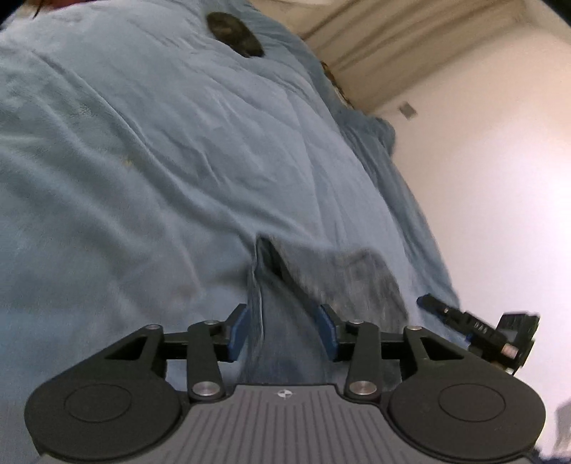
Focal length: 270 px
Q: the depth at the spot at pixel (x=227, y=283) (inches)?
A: I'd say 8.9 in.
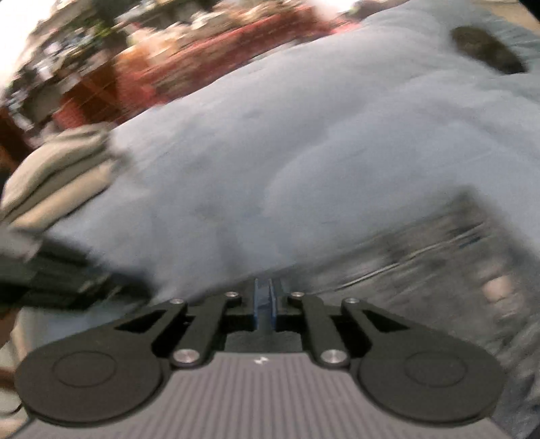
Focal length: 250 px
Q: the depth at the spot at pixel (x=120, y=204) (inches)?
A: I'd say 8.8 in.
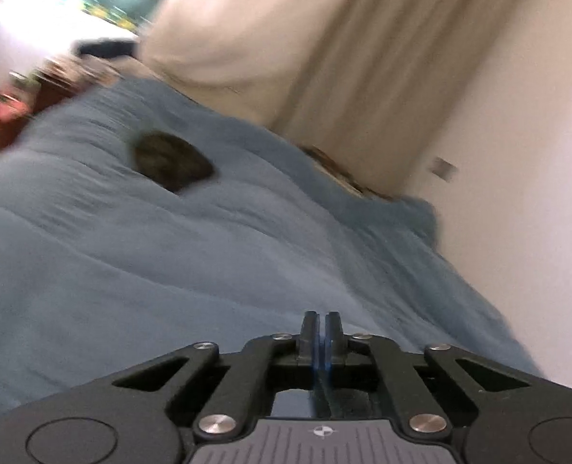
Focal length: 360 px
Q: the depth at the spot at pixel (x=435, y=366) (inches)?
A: I'd say 3.1 in.
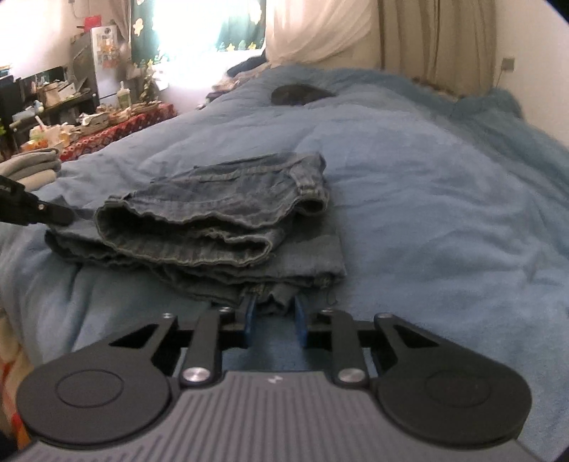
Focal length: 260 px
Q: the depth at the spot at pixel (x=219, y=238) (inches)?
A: I'd say 6.8 in.
